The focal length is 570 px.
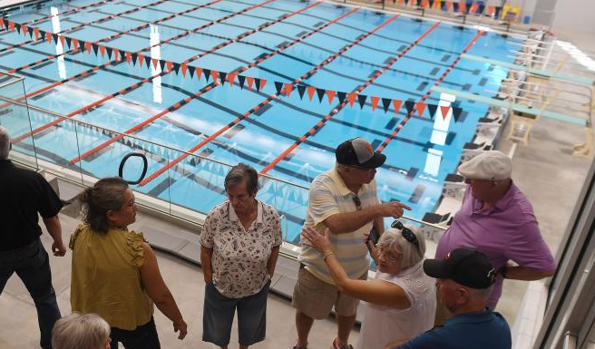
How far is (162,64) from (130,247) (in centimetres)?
811

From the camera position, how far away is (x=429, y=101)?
9648mm

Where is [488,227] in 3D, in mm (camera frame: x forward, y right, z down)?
(2768, 912, 258)

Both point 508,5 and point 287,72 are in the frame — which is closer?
point 287,72

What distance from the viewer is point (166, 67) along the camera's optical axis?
9917 millimetres

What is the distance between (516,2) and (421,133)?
26.4ft

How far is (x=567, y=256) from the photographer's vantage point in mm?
4004

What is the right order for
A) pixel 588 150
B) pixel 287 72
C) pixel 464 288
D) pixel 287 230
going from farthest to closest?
pixel 287 72 → pixel 588 150 → pixel 287 230 → pixel 464 288

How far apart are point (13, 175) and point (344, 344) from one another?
2.09 m

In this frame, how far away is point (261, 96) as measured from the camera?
9.44 metres

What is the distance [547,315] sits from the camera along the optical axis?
367cm

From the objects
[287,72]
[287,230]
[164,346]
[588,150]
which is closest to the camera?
[164,346]

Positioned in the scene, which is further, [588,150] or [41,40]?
[41,40]

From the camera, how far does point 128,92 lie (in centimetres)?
914

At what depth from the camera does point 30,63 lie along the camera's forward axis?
999 centimetres

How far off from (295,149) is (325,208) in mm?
5116

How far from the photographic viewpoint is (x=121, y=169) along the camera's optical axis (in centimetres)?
326

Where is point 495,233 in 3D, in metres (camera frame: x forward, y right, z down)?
(2.75, 0.94, 0.28)

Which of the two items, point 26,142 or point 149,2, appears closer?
point 26,142

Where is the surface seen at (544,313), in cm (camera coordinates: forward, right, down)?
(403, 172, 97)

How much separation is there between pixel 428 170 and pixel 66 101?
5.43 m

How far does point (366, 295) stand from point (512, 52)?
1023 cm

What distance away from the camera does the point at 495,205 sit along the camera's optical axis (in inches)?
109
